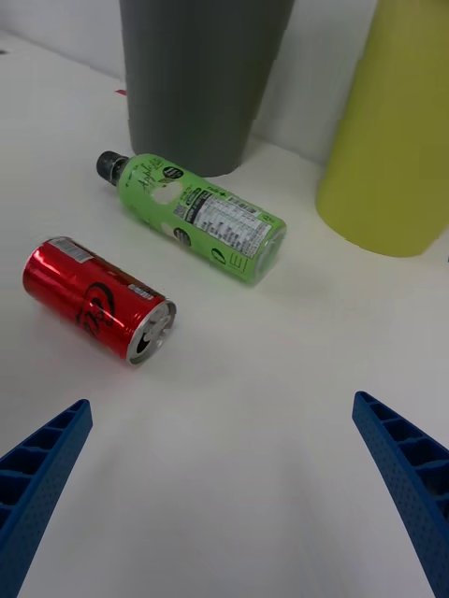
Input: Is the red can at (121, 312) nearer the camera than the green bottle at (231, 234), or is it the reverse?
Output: The red can.
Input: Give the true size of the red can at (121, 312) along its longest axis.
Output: 10.9 centimetres.
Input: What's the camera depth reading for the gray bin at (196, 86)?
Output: 38.3 centimetres.
